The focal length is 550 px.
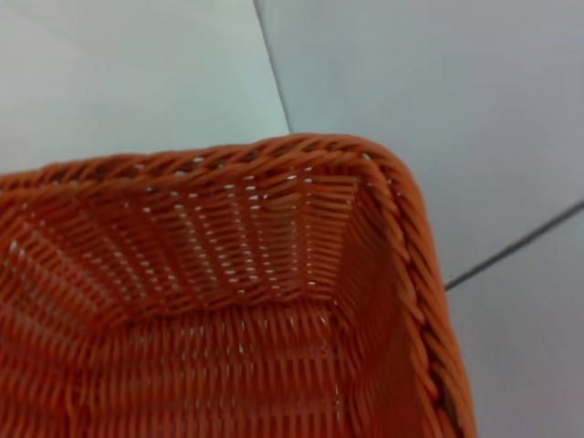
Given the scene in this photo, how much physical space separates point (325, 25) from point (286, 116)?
8.0 cm

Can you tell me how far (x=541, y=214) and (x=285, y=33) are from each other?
28.2cm

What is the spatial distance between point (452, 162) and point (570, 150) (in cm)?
6.9

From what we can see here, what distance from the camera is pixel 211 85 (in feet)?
1.460

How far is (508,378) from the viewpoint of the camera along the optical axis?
10.28 inches

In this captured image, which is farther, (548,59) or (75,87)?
(75,87)

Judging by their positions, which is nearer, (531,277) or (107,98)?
(531,277)

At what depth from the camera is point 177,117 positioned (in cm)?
41.3

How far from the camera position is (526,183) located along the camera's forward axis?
10.13 inches

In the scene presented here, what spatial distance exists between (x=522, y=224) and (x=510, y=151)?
0.117 feet

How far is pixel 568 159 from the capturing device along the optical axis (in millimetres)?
239

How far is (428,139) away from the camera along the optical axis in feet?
1.031

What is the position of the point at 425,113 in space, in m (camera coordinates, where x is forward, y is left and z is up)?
(0.317, -0.073, 0.061)

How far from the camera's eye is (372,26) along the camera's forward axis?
0.358 metres

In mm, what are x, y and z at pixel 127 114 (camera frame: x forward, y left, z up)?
(393, 121, 75)

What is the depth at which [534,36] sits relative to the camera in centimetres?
25.6

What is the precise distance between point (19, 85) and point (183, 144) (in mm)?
111

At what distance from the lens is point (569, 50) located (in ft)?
0.788

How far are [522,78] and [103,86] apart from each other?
10.98 inches

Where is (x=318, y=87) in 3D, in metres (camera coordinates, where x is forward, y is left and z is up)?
(0.412, -0.015, 0.099)
